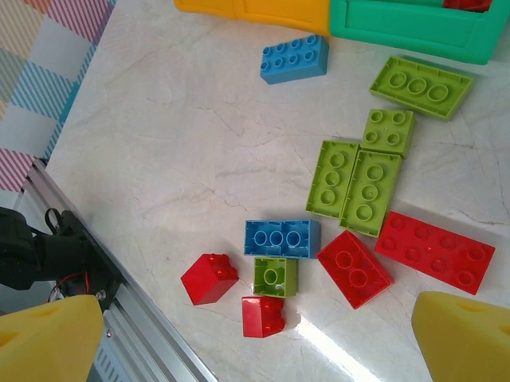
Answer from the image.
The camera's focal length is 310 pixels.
1. If you cropped rows off the top of the photo one at a time, which of the blue brick located at (298,59) or the red lego located at (356,272) would disappear first?
the blue brick
2. If pixels are streamed from the bottom row upward, does the red lego located at (356,272) arrive before the blue brick located at (298,59)?
yes
